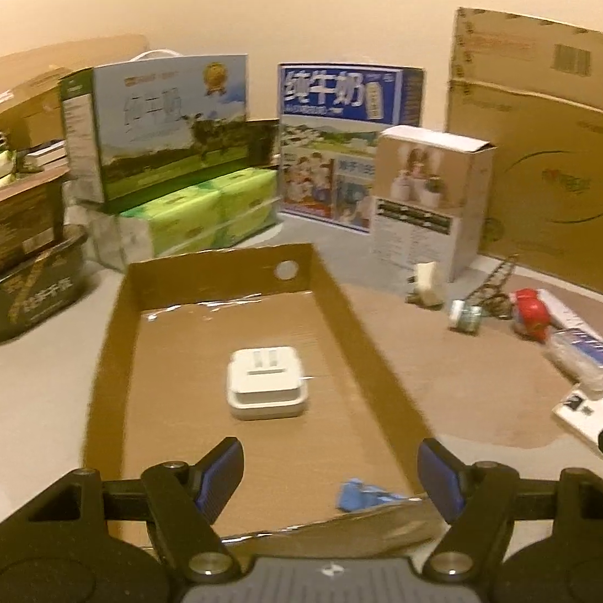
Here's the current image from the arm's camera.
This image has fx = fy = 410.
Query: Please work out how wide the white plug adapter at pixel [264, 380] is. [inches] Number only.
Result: 2.5
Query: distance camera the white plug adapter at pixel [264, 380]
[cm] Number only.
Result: 32.5
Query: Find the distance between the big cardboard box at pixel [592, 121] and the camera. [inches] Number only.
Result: 16.6
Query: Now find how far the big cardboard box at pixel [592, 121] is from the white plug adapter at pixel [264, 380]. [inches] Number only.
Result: 21.3
